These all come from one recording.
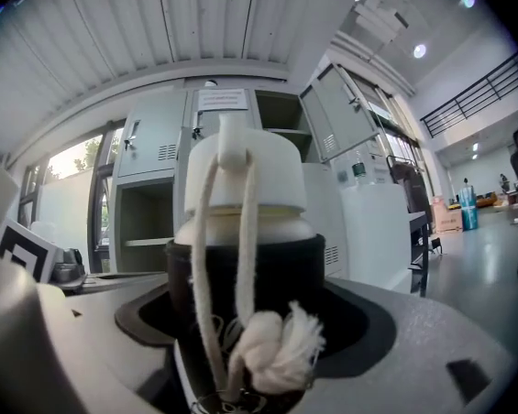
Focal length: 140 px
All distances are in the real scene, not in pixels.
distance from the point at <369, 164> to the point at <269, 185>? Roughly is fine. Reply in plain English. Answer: I get 793 millimetres.
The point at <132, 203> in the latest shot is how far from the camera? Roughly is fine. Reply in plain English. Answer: The point at <132, 203> in the latest shot sits about 441 millimetres away.
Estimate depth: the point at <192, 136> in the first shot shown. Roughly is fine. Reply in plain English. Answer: I'd estimate 430 millimetres.
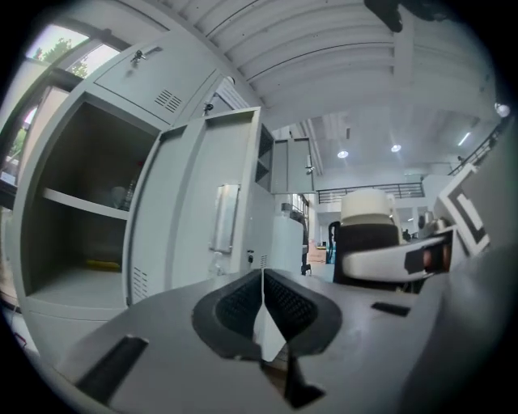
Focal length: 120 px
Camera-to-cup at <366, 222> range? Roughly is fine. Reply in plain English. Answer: The cup at <366, 222> sits about 112 millimetres away.
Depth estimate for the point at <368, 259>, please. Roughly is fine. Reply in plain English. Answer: About 82 millimetres from the camera.
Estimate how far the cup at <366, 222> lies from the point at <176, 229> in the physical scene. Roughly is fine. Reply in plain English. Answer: Best guess: 251 millimetres.
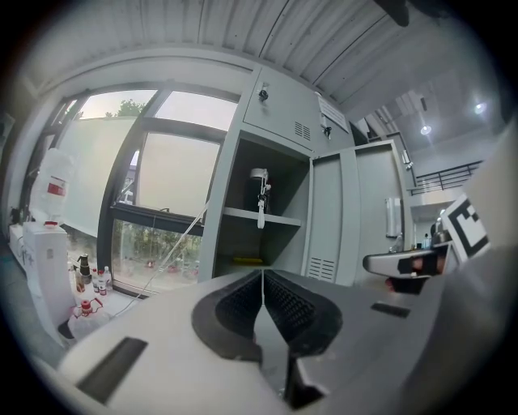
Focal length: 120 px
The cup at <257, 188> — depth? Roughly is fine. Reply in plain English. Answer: Roughly 385 millimetres from the viewpoint.
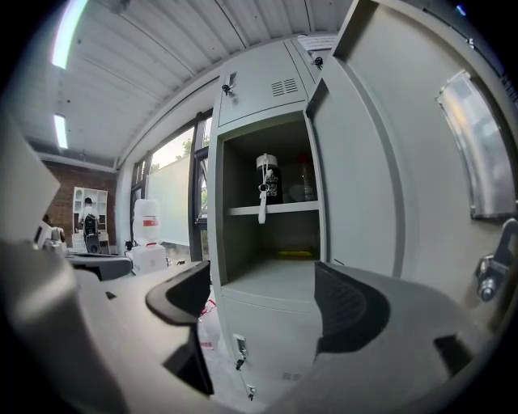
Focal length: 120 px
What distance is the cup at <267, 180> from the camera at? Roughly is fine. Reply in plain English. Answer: Roughly 327 millimetres from the viewpoint.
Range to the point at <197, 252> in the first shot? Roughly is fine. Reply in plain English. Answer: Around 63 millimetres.
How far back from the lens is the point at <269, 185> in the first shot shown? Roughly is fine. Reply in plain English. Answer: 85 millimetres or so.
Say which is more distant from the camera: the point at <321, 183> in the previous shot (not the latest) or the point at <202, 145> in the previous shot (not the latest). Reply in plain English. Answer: The point at <202, 145> in the previous shot (not the latest) is further away.
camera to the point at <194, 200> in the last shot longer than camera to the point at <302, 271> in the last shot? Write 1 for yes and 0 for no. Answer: 1
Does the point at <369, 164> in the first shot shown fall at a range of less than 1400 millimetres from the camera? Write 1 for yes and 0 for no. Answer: 1
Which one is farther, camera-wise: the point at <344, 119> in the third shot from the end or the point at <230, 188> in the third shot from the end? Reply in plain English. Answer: The point at <344, 119> in the third shot from the end is more distant.
